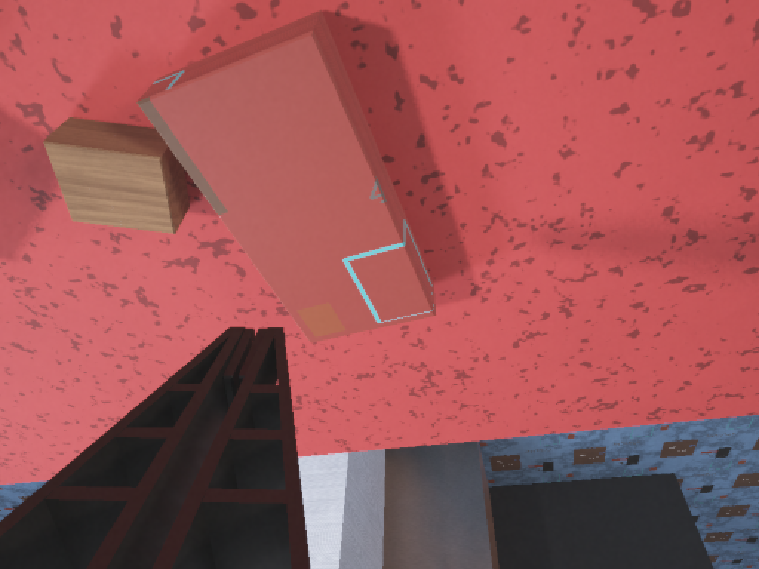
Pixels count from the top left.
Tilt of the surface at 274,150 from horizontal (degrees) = 0
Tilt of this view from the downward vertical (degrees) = 44
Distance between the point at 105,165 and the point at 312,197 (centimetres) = 7.0
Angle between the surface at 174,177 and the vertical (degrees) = 0
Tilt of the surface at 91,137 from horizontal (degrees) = 90
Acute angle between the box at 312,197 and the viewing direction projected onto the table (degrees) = 22
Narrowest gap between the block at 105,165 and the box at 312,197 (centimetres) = 0.6
